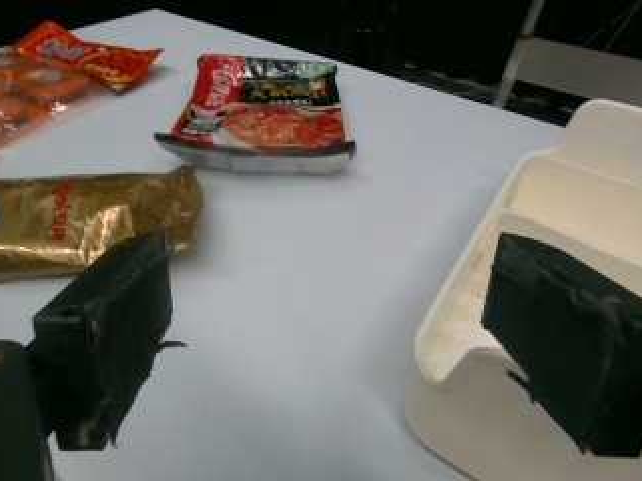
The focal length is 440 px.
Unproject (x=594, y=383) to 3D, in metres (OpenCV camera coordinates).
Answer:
(0.040, 0.021, 0.068)

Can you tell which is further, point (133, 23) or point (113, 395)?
point (133, 23)

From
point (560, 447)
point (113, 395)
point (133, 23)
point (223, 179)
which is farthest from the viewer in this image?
point (133, 23)

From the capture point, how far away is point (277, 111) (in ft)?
1.186

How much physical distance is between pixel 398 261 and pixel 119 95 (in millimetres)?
340

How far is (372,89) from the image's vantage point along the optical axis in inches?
19.72

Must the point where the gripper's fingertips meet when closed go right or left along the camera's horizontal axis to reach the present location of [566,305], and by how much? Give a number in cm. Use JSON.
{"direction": "right", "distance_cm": 4.0}

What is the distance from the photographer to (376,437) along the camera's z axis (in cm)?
20.1

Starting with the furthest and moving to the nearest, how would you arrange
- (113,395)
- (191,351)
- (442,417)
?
(191,351), (442,417), (113,395)

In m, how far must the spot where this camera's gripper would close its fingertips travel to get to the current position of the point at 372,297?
0.158

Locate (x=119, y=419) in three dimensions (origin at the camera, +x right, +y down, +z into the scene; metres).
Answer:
(-0.033, 0.029, 0.069)

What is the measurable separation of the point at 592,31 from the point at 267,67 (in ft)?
5.516

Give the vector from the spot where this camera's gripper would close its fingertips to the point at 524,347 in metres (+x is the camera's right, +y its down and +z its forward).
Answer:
(0.039, 0.014, -0.028)

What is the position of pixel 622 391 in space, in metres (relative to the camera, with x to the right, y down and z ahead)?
(0.043, 0.022, 0.066)

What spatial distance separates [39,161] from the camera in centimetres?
33.6

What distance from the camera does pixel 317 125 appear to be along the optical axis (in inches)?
14.17

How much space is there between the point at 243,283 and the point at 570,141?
0.753 ft

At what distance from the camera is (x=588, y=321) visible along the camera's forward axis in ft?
0.226

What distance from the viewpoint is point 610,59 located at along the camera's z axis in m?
1.468

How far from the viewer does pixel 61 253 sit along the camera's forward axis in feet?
0.786

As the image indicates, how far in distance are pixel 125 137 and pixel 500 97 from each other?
1.603 meters

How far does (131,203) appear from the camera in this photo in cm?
26.1

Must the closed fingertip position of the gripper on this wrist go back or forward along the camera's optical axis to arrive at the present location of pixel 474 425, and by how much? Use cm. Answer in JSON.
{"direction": "forward", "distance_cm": 4.6}

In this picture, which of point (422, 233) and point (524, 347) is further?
point (422, 233)

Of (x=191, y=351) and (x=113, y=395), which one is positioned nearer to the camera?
(x=113, y=395)

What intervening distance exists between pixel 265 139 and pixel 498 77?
2.063 metres

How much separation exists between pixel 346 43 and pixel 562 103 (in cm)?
97.4
